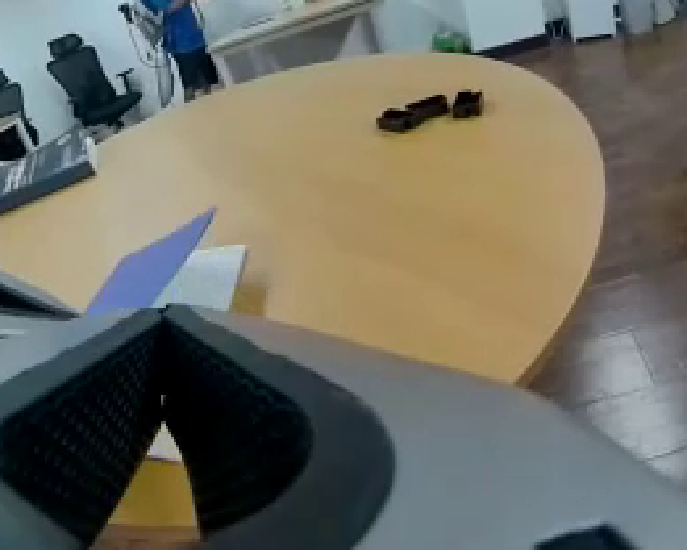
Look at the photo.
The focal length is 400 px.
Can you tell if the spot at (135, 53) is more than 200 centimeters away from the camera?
Yes
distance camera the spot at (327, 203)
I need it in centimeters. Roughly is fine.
43 centimeters
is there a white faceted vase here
No
